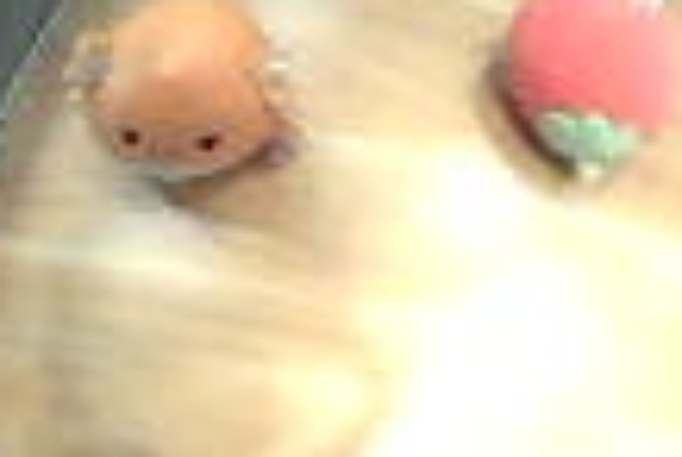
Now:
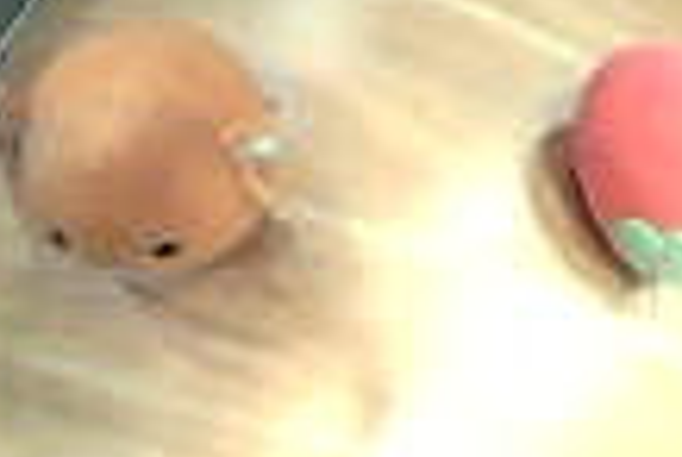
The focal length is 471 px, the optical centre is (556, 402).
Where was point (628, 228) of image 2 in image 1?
[550, 120]
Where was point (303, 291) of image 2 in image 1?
[309, 190]
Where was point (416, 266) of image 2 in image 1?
[394, 169]
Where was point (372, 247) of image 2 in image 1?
[361, 157]
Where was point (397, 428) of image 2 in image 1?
[384, 290]
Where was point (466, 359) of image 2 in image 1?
[436, 236]
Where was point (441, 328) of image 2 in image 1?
[415, 213]
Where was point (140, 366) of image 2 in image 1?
[180, 263]
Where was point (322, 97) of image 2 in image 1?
[315, 54]
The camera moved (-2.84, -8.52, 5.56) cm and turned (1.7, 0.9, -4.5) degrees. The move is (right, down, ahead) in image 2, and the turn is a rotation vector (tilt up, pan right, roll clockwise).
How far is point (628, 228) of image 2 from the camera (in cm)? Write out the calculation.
Same point in image 1: (550, 120)
Lens distortion: too large to triangulate
Estimated depth ≈ 22.6 cm
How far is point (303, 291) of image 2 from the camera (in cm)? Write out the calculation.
Same point in image 1: (309, 190)
Lens distortion: too large to triangulate
Estimated depth ≈ 21.2 cm
